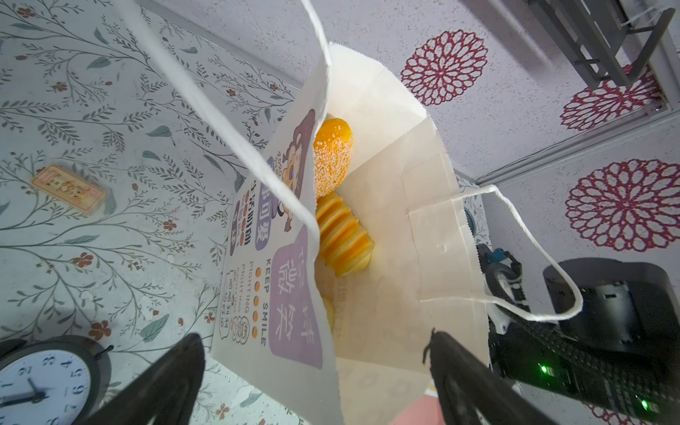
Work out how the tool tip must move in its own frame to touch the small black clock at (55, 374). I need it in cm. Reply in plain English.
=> The TCP reaches the small black clock at (55, 374) after a tool-frame translation of 24.0 cm to the left, 13.5 cm down and 7.2 cm forward.
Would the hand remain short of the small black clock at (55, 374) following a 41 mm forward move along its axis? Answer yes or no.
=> Yes
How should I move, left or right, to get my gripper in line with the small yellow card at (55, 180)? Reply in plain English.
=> Compared with the jaws, the small yellow card at (55, 180) is off to the left.
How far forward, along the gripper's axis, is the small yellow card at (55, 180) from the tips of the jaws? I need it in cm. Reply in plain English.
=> The forward offset of the small yellow card at (55, 180) from the gripper's fingertips along the tool axis is 19.6 cm.
